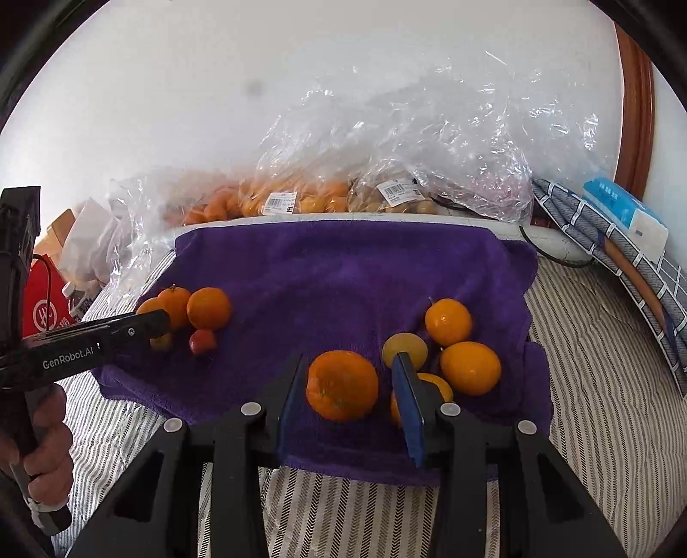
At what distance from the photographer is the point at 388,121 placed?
0.976 ft

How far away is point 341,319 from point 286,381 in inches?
4.43

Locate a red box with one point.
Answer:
(43, 305)

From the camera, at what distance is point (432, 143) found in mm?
279

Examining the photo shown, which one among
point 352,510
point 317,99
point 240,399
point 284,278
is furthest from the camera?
point 317,99

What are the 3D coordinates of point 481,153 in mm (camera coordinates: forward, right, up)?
(238, 149, 155)

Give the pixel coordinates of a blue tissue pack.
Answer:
(622, 210)

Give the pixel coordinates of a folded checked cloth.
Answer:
[621, 242]

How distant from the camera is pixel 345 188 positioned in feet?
1.084

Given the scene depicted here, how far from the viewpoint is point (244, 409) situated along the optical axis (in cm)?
7.5

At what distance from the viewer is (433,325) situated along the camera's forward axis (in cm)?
16.7

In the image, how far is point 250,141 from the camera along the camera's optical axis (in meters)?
0.360

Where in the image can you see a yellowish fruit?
(403, 348)

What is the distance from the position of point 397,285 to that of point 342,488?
0.159 metres

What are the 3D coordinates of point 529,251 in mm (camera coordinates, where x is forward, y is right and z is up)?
(203, 169, 38)

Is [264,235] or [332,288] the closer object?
[332,288]

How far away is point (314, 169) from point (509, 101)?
0.882 ft

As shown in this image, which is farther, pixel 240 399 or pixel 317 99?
pixel 317 99

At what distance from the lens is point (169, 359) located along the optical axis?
0.188 metres

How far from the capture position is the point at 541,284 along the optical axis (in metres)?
0.213

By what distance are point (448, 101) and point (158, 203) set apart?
405 millimetres

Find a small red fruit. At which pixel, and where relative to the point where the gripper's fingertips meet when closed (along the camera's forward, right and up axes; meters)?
[202, 341], offset (0.051, -0.115, -0.002)
